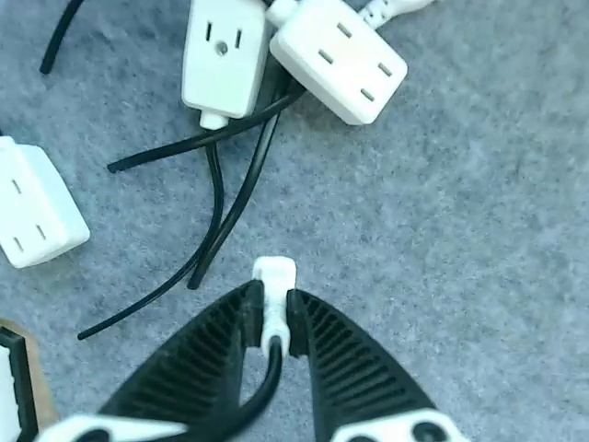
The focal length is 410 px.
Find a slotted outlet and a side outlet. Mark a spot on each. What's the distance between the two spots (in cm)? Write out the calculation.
Slotted outlet: at (340, 60), depth ≈ 15.9 cm
Side outlet: at (32, 207), depth ≈ 17.5 cm
Offset across the image ≈ 14.0 cm
Depth offset = 17.5 − 15.9 = 1.6 cm
Total distance = √(offset across the image² + depth offset²) = √(14.0² + 1.6²) = 14.1 cm
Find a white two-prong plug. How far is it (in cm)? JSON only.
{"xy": [274, 273], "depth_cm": 14.6}
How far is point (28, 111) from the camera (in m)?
0.19
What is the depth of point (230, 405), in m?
0.09
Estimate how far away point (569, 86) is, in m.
0.18
